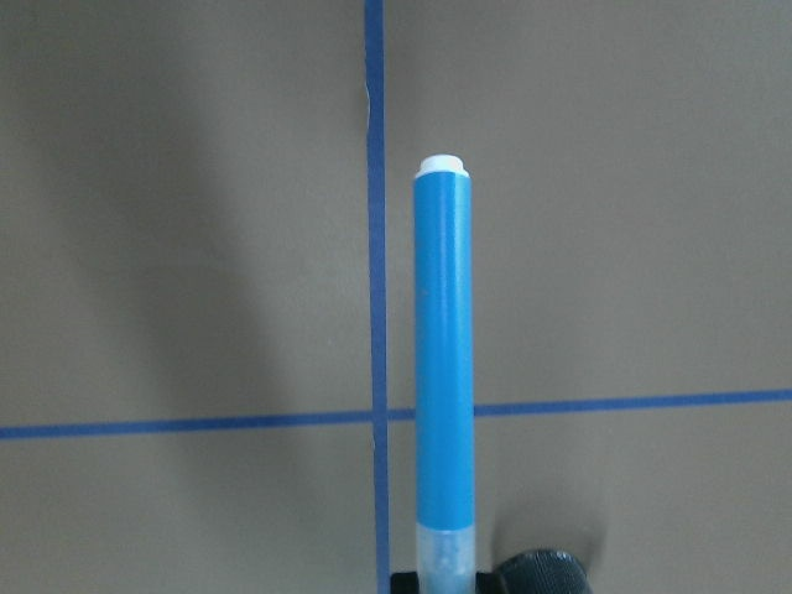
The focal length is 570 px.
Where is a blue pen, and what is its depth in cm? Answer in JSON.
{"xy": [443, 308], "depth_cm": 14.3}
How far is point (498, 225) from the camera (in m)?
0.347
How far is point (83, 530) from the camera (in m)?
0.404
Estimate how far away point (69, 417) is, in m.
0.377
